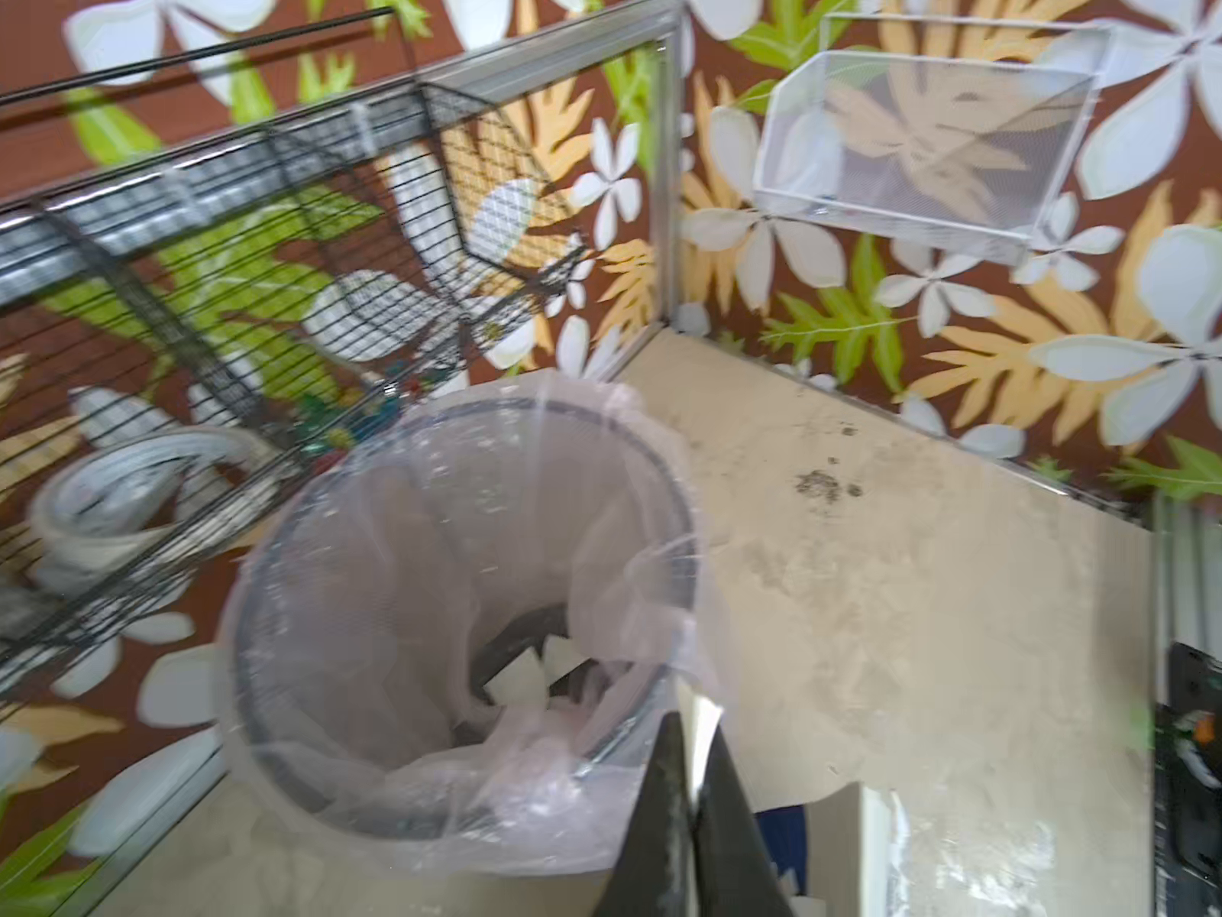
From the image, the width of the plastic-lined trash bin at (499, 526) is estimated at 23.6 centimetres.
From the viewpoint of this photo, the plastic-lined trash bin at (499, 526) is 38.9 centimetres away.
